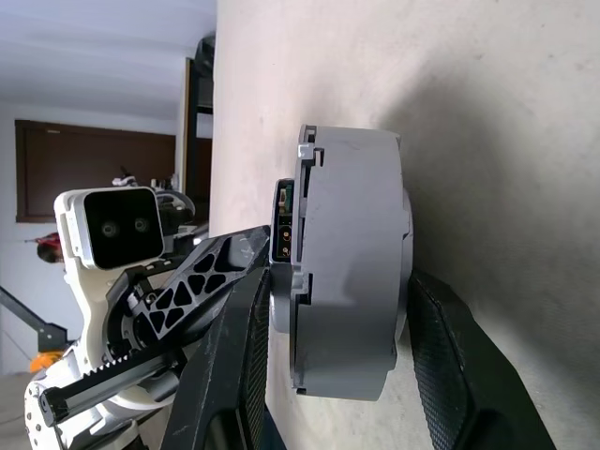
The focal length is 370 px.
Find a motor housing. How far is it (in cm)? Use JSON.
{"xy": [352, 253], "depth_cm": 8.2}
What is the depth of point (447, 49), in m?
0.117
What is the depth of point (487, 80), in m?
0.101
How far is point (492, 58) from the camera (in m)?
0.100
